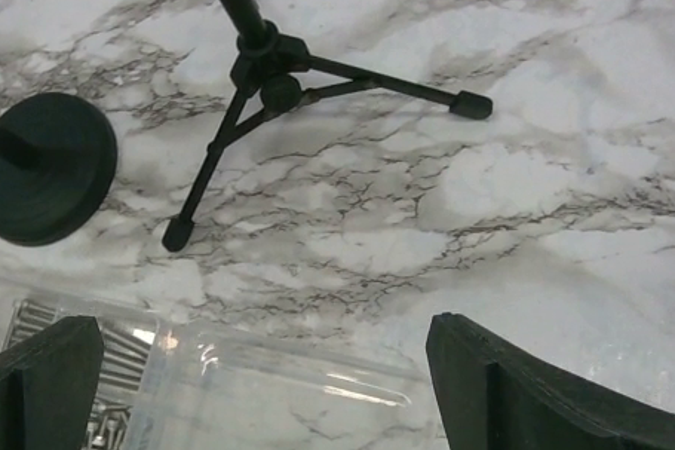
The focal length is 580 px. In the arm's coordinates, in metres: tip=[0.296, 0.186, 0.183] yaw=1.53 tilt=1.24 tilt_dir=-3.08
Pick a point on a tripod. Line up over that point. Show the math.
Tripod: at (272, 57)
Where the gripper would land: (367, 398)
Offset right in the image: about -0.028 m
Offset up in the image: about 0.162 m
Image right, in the arm's axes = (cos(yaw), sin(yaw)) = (cos(1.53), sin(1.53)) = (0.041, 0.999)
Image up, in the arm's axes = (-sin(yaw), cos(yaw)) = (-0.999, 0.041)
Move = offset right * image right + offset up * image up = -0.028 * (0.041, 0.999) + 0.162 * (-0.999, 0.041) = (-0.163, -0.021) m
New position = tip + move = (0.296, 0.186) + (-0.163, -0.021) = (0.133, 0.165) m
Length of the move = sqrt((-0.163)^2 + (-0.021)^2) = 0.164 m
Lined up before moving (within 0.02 m)? 0.164 >= 0.02, so no
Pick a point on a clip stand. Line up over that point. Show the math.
Clip stand: at (43, 162)
Where the gripper would land: (367, 398)
Offset right in the image: about -0.202 m
Offset up in the image: about 0.157 m
Image right, in the arm's axes = (cos(yaw), sin(yaw)) = (cos(1.53), sin(1.53)) = (0.041, 0.999)
Image up, in the arm's axes = (-sin(yaw), cos(yaw)) = (-0.999, 0.041)
Move = offset right * image right + offset up * image up = -0.202 * (0.041, 0.999) + 0.157 * (-0.999, 0.041) = (-0.165, -0.195) m
New position = tip + move = (0.296, 0.186) + (-0.165, -0.195) = (0.131, -0.009) m
Length of the move = sqrt((-0.165)^2 + (-0.195)^2) = 0.255 m
Lined up before moving (within 0.02 m)? 0.255 >= 0.02, so no
